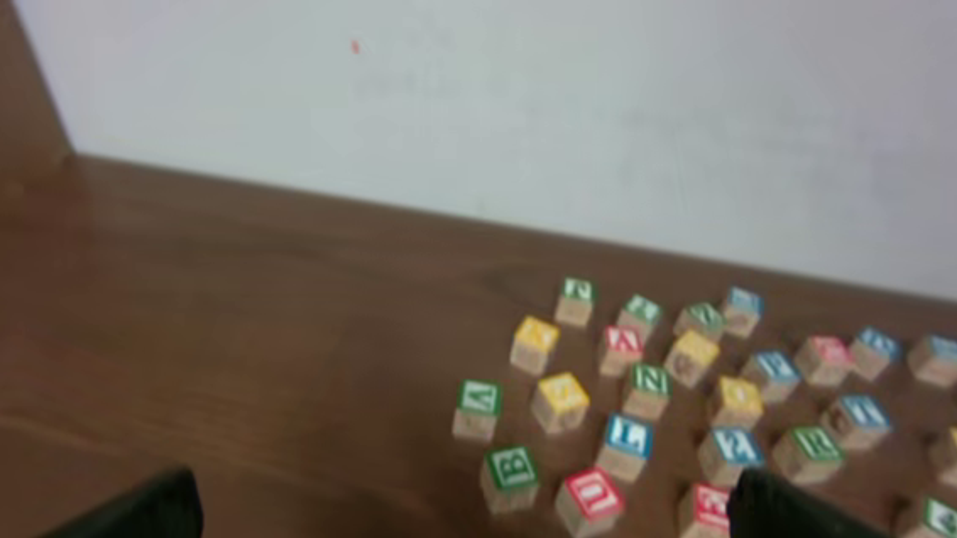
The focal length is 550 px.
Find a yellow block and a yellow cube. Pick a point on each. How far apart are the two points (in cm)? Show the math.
Yellow block: pixel (560, 388), depth ≈ 41.3 cm
Yellow cube: pixel (536, 335), depth ≈ 45.3 cm
Difference across the image ≈ 3.9 cm
Depth difference = 45.3 - 41.3 = 4.0 cm
Straight-line distance = √(difference across the image² + depth difference²) = √(3.9² + 4.0²) = 5.6 cm
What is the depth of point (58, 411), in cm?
39.0
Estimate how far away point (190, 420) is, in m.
0.396
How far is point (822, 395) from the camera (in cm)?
47.7
